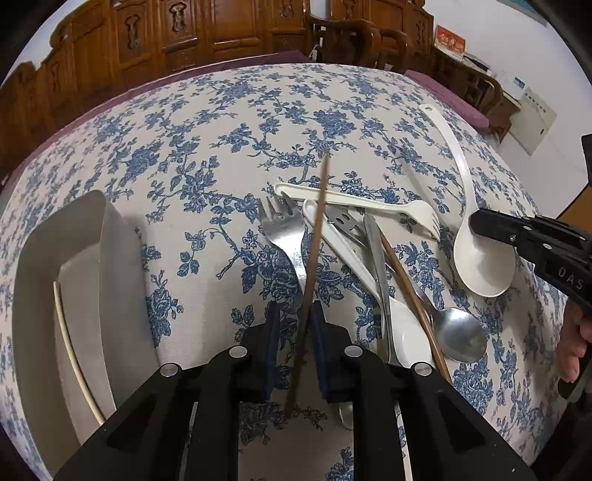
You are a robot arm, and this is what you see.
Operator: Tell me if the steel spoon near (458, 336) is nearer to the camera than 180 mm. (Y/N)
Robot: Y
Operator: what's the gap in depth from the steel fork near (286, 237) to point (206, 99)
Give it in mm. Tell me briefly.
Robot: 125 mm behind.
Operator: what is distance between the white plastic fork near (362, 203) and the white spoon near (403, 333)
Give it in mm. Tell me briefly.
Robot: 102 mm or so.
Operator: Checking: how far is the dark brown chopstick near (316, 237) from my camera right now (mm)? Tell me briefly.
Robot: About 152 mm from the camera.
